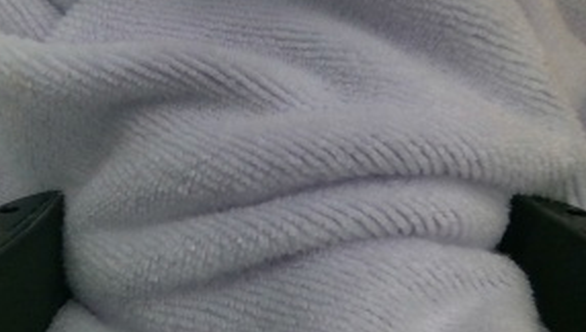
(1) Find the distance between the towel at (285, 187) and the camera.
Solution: 7.6 cm
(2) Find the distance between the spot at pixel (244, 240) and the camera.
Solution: 7.4 cm
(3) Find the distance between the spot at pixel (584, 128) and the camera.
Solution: 9.8 cm
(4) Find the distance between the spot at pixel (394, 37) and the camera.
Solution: 8.5 cm
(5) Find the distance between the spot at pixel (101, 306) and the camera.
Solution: 8.0 cm
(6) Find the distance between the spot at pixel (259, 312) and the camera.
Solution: 7.5 cm
